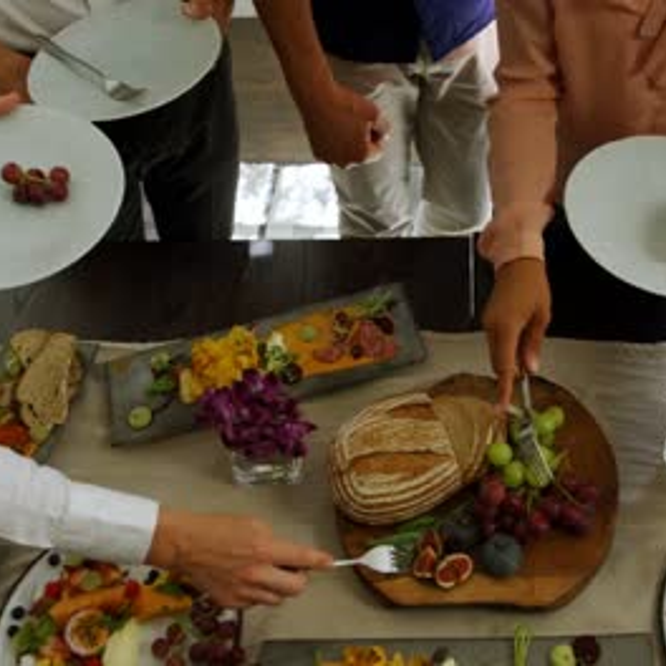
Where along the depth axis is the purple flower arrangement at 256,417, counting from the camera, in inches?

59.0 in

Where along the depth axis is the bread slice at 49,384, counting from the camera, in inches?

62.9 in

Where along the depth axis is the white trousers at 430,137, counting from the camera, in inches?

88.2 in

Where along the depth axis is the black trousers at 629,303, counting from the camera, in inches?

67.8 in

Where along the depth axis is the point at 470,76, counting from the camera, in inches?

84.1 in

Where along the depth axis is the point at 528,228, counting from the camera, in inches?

62.3 in

